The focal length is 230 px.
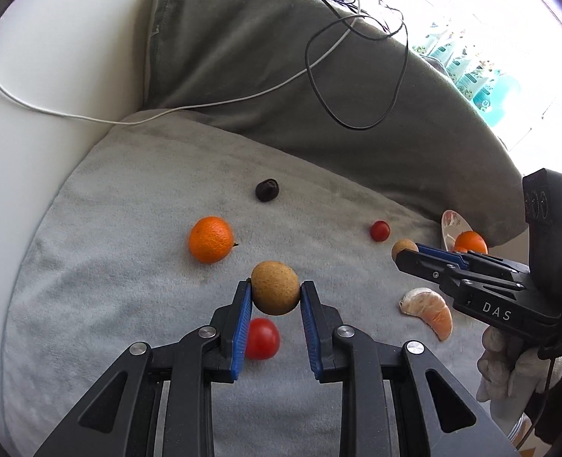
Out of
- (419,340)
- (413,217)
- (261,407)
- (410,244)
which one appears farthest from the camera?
(413,217)

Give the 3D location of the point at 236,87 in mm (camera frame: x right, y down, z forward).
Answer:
(-55, -176, 248)

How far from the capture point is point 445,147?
0.261 m

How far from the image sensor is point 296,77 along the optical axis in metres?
0.228

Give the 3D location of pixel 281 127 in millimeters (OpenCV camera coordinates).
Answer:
(0, -137, 294)

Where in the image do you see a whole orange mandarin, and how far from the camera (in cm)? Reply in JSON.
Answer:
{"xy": [210, 239], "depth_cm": 16.6}

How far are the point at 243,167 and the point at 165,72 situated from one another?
6.74 inches

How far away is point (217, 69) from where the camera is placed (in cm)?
22.4

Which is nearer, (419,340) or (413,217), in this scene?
(419,340)

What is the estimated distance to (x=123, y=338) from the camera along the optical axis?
12.7 centimetres

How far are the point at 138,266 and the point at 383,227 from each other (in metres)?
0.257

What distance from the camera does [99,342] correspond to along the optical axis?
116mm

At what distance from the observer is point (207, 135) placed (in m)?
0.247

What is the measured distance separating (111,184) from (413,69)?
34.8 cm

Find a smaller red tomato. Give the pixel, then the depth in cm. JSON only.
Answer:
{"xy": [379, 230], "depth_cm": 25.8}

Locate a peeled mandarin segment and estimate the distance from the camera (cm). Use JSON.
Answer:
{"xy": [430, 312], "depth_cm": 23.2}

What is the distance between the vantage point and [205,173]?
224mm

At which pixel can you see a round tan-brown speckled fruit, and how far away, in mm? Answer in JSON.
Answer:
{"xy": [275, 288], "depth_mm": 111}

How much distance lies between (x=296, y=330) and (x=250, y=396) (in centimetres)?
6.8

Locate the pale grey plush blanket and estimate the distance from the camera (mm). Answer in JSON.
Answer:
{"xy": [111, 279], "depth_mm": 145}

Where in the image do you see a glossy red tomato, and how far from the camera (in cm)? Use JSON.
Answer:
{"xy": [263, 338], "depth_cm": 14.9}

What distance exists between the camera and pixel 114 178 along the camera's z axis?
183mm
